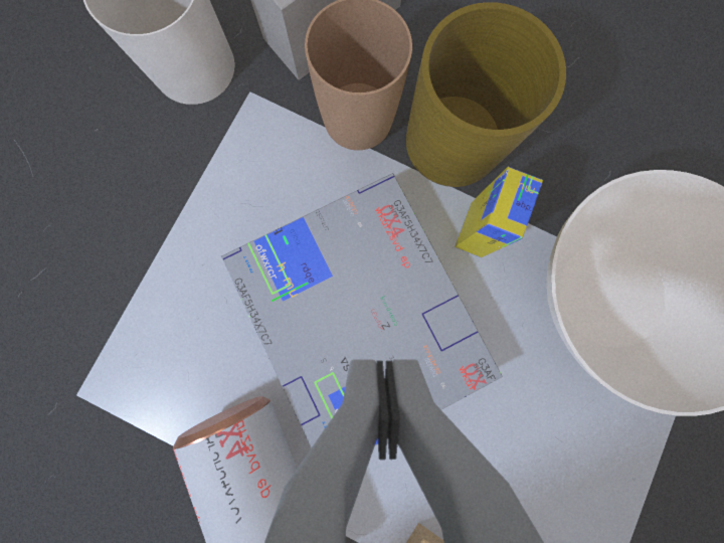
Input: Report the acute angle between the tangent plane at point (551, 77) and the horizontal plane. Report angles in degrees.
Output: Roughly 89 deg
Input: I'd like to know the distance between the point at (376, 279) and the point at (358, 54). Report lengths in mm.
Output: Roughly 176mm
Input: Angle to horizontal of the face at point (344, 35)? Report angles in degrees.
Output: Roughly 88 deg
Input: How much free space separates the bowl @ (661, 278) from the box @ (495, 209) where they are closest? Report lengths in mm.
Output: Roughly 26mm
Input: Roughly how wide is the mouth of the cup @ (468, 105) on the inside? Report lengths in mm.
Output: Roughly 80mm
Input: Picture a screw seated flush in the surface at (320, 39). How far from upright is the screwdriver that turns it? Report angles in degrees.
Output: Roughly 89 deg
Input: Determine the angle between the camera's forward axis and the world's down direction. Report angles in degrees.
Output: Roughly 7 deg
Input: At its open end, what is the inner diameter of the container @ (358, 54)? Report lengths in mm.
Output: Roughly 65mm
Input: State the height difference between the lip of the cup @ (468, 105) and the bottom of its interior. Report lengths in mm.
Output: Roughly 87mm
